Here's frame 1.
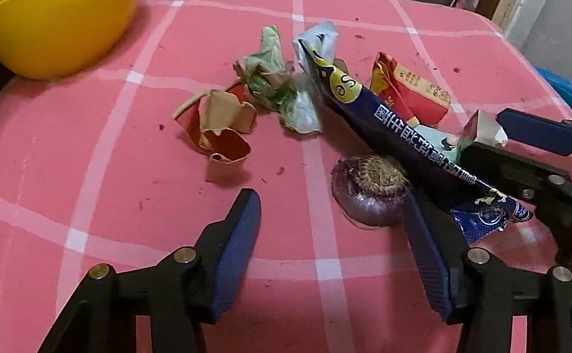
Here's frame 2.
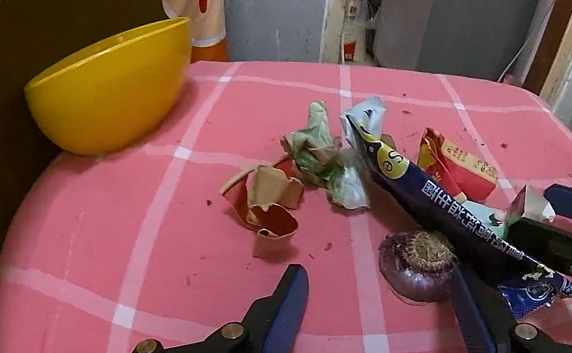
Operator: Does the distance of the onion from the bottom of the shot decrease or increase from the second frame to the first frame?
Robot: increase
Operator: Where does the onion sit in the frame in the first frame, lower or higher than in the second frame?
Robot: higher
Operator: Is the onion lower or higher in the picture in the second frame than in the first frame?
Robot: lower
